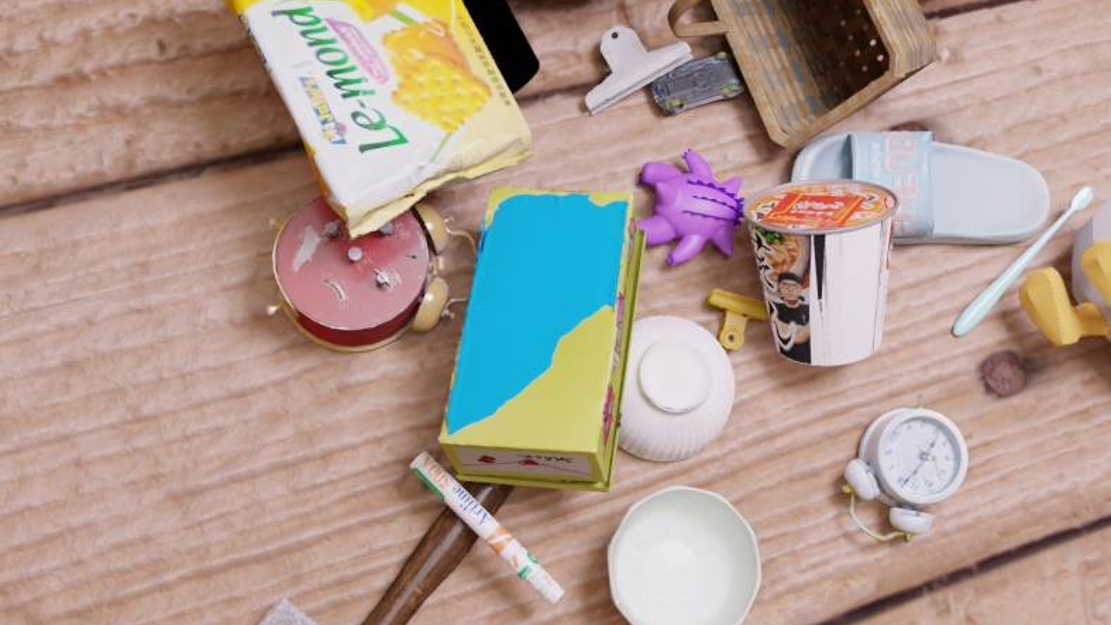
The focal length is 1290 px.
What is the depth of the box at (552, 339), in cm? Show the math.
Edges: (558, 190), (518, 486)
Real size across the view ≈ 22.6 cm
Apparent size = √((558 − 518)² + (486 − 190)²) = 299 px
Distance = focal length × real size / apparent size = 1290 × 22.6 / 299 = 97.5 cm
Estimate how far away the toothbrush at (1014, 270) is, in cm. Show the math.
Edges: (1093, 189), (952, 335)
Real size across the view ≈ 17.8 cm
Apparent size = √((1093 − 952)² + (335 − 189)²) = 203 px
Distance = focal length × real size / apparent size = 1290 × 17.8 / 203 = 113.1 cm
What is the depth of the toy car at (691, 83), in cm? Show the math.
Edges: (651, 96), (739, 71)
Real size across the view ≈ 8.0 cm
Apparent size = √((739 − 651)² + (96 − 71)²) = 91 px
Distance = focal length × real size / apparent size = 1290 × 8.0 / 91 = 113.4 cm
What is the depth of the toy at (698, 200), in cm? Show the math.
Edges: (688, 149), (688, 260)
Real size across the view ≈ 9.3 cm
Apparent size = 260 − 149 = 111 px
Distance = focal length × real size / apparent size = 1290 × 9.3 / 111 = 108.1 cm
